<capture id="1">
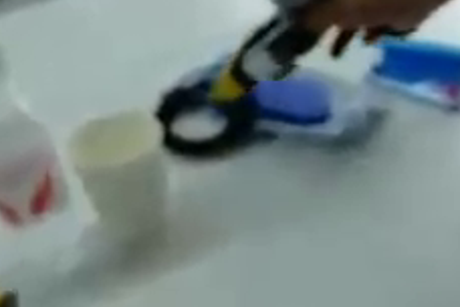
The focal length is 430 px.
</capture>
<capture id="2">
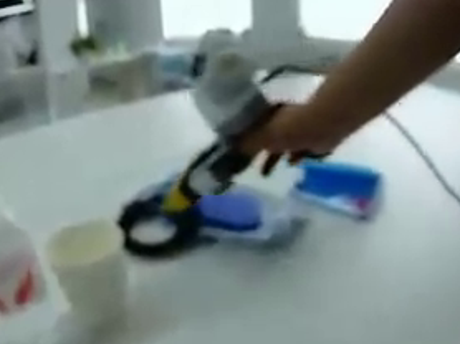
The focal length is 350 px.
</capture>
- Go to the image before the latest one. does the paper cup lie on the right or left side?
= left
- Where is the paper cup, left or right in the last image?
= left
